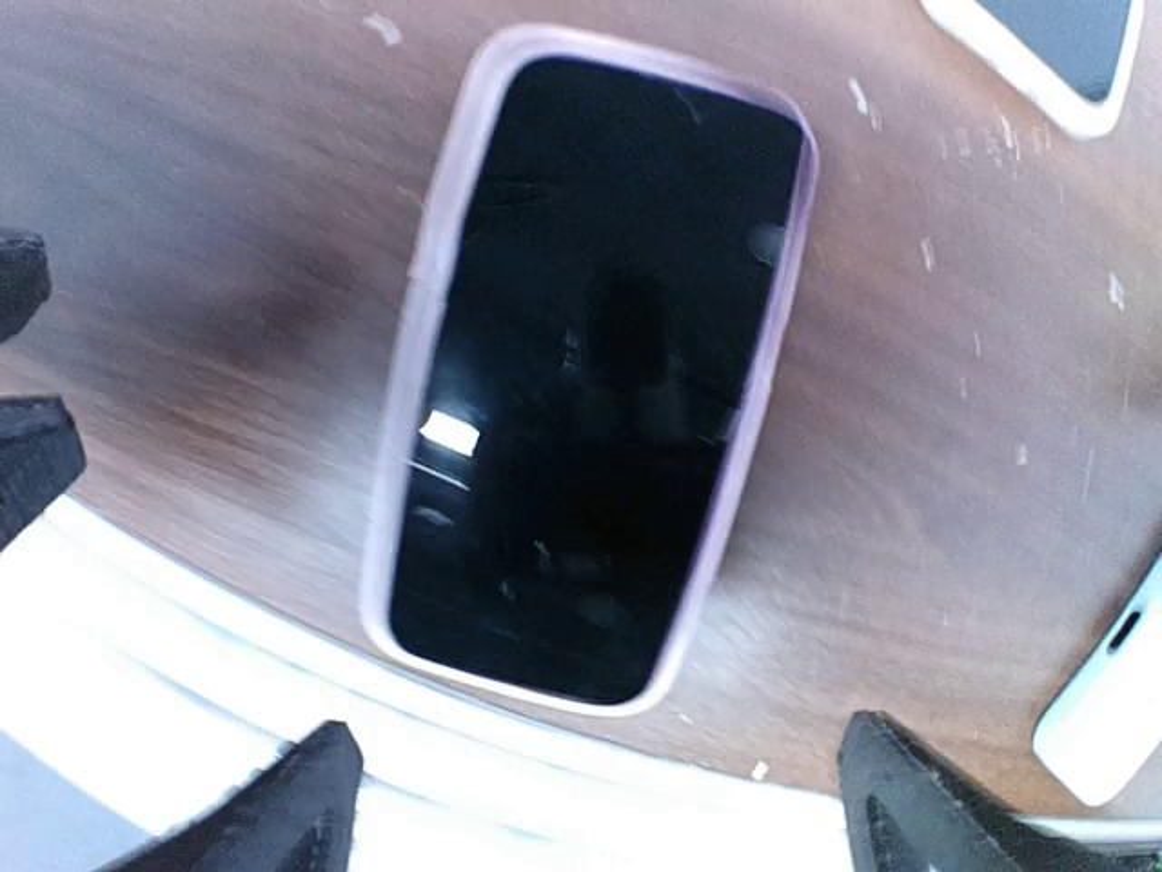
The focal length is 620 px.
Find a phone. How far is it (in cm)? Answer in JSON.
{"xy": [614, 222], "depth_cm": 12.7}
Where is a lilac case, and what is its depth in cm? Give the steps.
Pixel: (514, 46)
Opposite edges: (400, 328), (762, 416)
Span in the image = sqrt((762 - 400)^2 + (416 - 328)^2) = 373 px
True span: about 8.6 cm
Distance from the camera = focal length * true span / span in the image = 620 * 8.6 / 373 = 14.3 cm
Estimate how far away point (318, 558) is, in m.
0.15
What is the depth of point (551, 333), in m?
0.13
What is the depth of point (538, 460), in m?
0.14
